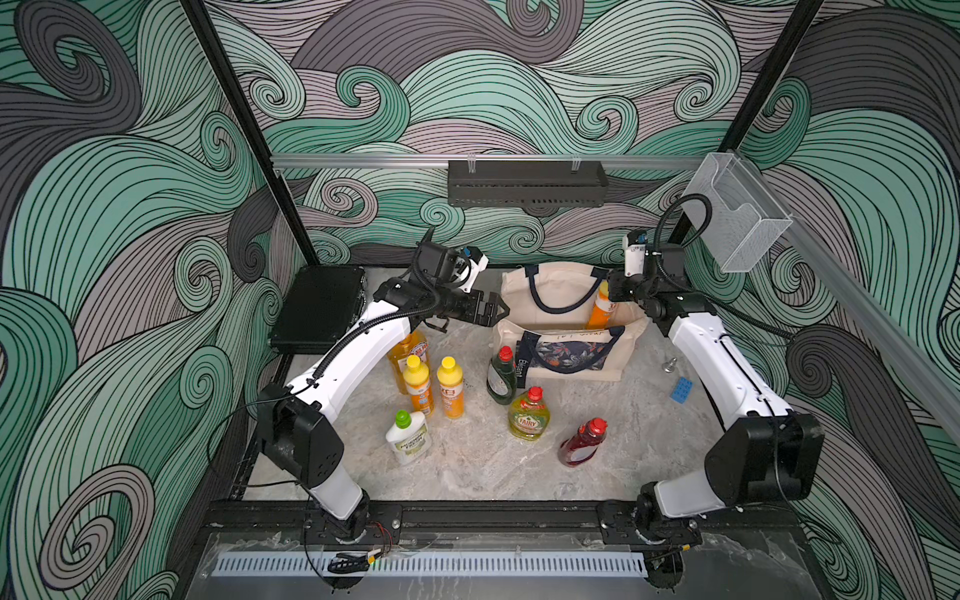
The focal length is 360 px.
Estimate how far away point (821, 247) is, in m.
0.69
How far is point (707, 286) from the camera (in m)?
1.05
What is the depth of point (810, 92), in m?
0.73
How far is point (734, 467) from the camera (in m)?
0.44
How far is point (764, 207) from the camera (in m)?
0.81
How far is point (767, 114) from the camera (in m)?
0.83
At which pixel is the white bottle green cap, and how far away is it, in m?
(409, 439), 0.747 m
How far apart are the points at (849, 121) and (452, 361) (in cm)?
86.0
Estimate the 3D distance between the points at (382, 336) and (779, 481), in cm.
52.9
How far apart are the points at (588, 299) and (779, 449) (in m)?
0.53
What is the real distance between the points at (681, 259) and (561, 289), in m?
0.38
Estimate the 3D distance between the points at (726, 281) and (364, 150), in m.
1.03
